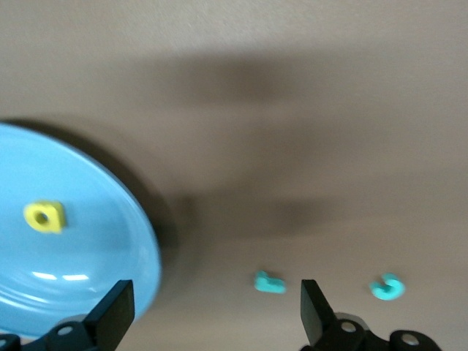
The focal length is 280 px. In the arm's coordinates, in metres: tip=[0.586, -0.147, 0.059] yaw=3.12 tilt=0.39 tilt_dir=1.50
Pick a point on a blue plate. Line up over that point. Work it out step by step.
Blue plate: at (55, 276)
Where the gripper would land: (224, 217)
Gap right in the picture: about -0.150 m
Gap up in the picture: about -0.056 m
Picture right, in the arm's axes = (cos(yaw), sin(yaw)) = (cos(3.12), sin(3.12)) = (-1.000, 0.022)
Picture up, in the arm's axes = (-sin(yaw), cos(yaw)) = (-0.022, -1.000)
Move = gap right * picture right + gap up * picture up = -0.150 * (-1.000, 0.022) + (-0.056) * (-0.022, -1.000) = (0.151, 0.053) m
New position = tip + move = (0.586, -0.147) + (0.151, 0.053) = (0.737, -0.094) m
Length of the move = sqrt(0.151^2 + 0.053^2) = 0.160 m
Lined up to begin with (within 0.02 m)? 0.160 >= 0.02, so no
